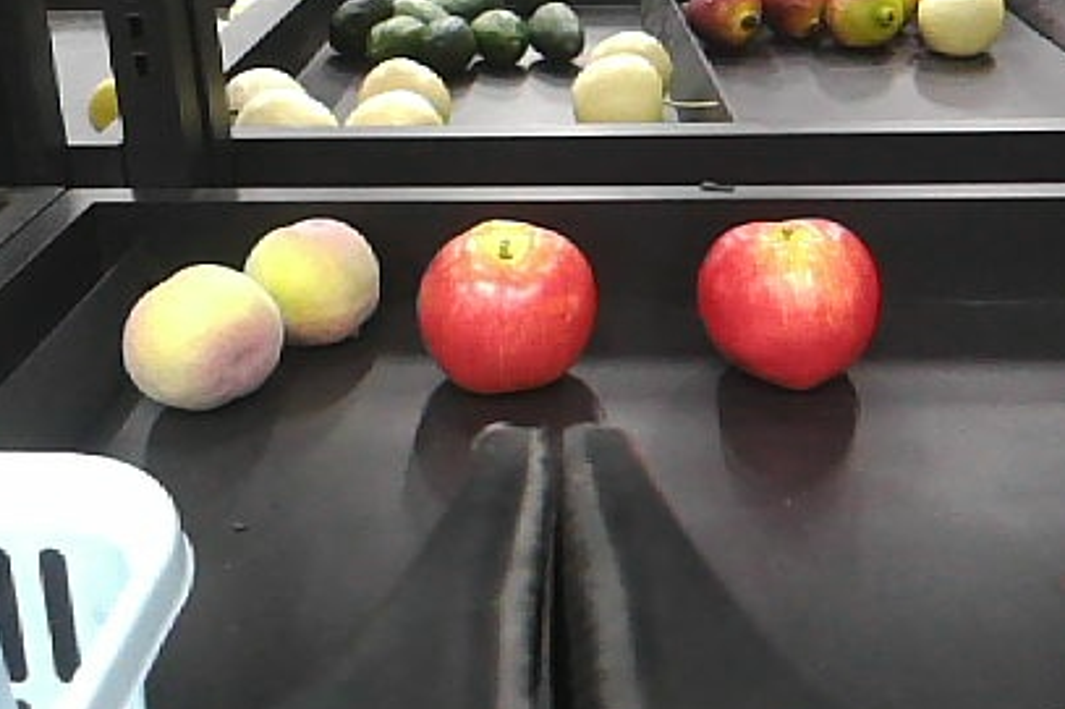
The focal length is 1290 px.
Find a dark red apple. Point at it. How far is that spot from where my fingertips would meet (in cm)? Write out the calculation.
Where the fingertips would meet: pixel (547, 523), depth ≈ 12.0 cm
Dark red apple: pixel (794, 286), depth ≈ 67.4 cm
Ahead = object depth - fingertip depth = 67.4 - 12.0 = 55.4 cm
Right of the fingertips ≈ 12.9 cm
Down from the fingertips ≈ 1.5 cm
Distance = √(ahead² + right² + down²) = √(55.4² + 12.9² + 1.5²) = 56.9 cm
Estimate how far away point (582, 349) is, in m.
0.717
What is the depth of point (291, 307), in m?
0.738
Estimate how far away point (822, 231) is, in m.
0.704
